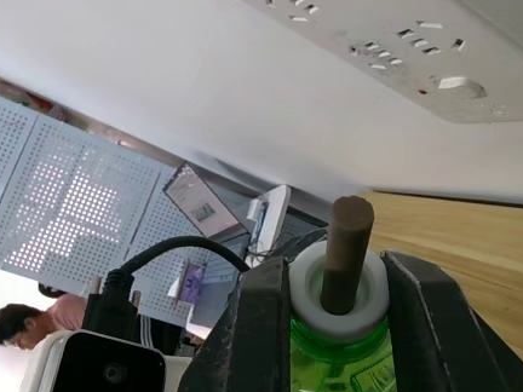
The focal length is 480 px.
Question: If you measured straight from pixel x=126, y=291 to pixel x=432, y=219 with a ruler, what would you get?
A. 1577 mm
B. 363 mm
C. 757 mm
D. 174 mm
Answer: B

Question: How far does the camera sit from pixel x=432, y=219?
A. 482 mm
B. 277 mm
Answer: A

Question: Which one's further back, pixel x=185, y=57 or pixel x=126, y=291?
A. pixel x=126, y=291
B. pixel x=185, y=57
Answer: B

Question: From the camera, how far is pixel x=80, y=15?
A. 586 mm
B. 847 mm
C. 1224 mm
D. 406 mm
Answer: D

